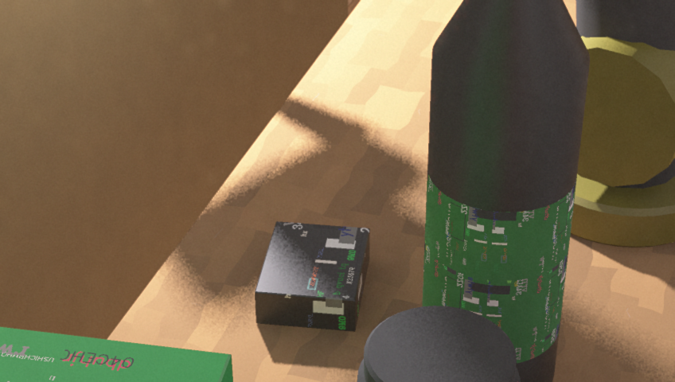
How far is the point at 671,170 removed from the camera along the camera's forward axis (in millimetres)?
989

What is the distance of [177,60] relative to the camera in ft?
5.187

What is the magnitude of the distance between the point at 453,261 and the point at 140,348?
35.8cm

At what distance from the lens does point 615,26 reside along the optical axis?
36.25 inches

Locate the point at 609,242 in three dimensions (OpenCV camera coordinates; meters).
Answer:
(0.200, 0.038, 0.979)

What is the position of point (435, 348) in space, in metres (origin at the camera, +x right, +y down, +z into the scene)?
(0.052, 0.084, 0.711)

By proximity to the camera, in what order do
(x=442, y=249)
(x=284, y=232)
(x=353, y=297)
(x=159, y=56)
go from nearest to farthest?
(x=442, y=249) < (x=353, y=297) < (x=284, y=232) < (x=159, y=56)

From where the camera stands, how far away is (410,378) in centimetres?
69.1

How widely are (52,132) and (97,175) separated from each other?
4.81 inches

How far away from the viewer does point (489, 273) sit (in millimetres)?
779

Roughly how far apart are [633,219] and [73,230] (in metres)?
0.663

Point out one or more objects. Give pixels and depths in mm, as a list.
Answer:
- box [313,276]: 911 mm

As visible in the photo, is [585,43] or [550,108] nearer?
[550,108]

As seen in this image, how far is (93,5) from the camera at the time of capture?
4.457 ft

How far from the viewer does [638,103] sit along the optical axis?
3.019 feet

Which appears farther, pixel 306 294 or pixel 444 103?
pixel 306 294

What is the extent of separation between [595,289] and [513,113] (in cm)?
26.7

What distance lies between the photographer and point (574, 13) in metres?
1.299
